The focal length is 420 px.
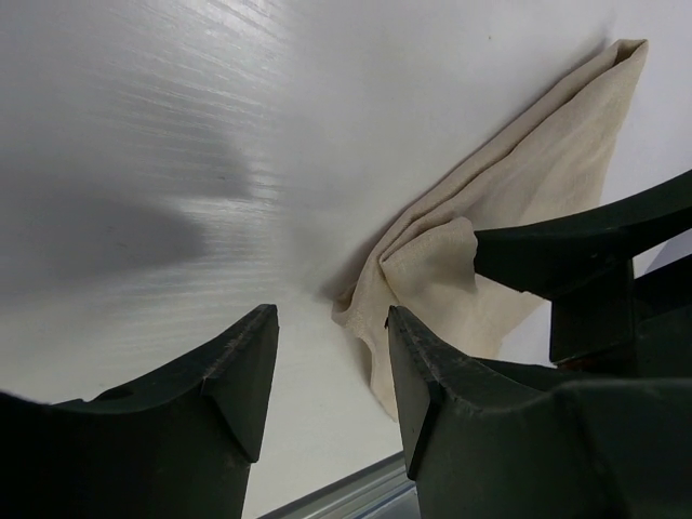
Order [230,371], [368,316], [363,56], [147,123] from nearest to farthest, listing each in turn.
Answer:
[230,371] < [147,123] < [363,56] < [368,316]

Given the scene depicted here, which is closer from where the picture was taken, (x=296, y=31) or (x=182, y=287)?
(x=296, y=31)

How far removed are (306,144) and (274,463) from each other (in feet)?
0.706

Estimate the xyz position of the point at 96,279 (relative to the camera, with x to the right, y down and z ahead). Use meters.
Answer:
(-0.081, 0.004, 0.134)

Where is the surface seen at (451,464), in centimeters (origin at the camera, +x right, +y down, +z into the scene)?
(1.6, 3.0, 6.4)

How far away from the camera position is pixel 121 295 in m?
0.143

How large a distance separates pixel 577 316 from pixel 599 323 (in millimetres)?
15

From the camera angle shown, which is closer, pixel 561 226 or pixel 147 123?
pixel 147 123

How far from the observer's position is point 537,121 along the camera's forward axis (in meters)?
0.235

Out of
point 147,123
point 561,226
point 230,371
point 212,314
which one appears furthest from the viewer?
point 561,226

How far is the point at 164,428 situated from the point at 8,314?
9.8cm

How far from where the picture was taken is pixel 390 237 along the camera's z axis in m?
0.212

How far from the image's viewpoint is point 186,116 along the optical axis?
124 millimetres

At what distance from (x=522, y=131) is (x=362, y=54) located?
0.124m

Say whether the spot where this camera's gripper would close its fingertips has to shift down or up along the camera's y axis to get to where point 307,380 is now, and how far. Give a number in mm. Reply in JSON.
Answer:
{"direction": "down", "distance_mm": 50}

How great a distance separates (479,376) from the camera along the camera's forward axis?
0.083 metres

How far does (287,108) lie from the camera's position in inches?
5.59

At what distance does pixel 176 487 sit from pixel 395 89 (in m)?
0.151

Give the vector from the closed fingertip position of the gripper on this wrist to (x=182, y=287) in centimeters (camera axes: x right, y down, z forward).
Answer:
(-5.6, -0.8, 0.7)

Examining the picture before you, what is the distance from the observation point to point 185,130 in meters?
0.126

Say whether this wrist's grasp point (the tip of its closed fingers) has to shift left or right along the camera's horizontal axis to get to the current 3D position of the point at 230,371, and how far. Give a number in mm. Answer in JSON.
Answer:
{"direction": "left", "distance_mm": 20}

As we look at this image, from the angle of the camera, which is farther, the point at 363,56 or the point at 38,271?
the point at 363,56

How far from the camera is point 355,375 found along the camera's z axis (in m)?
0.278

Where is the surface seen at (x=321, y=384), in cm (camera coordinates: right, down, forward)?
(-1.7, 7.2, 25.8)

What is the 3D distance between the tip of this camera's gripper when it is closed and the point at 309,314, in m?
0.064

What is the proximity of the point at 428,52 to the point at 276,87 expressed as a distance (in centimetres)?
6.8

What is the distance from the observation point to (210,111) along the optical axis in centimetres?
12.7
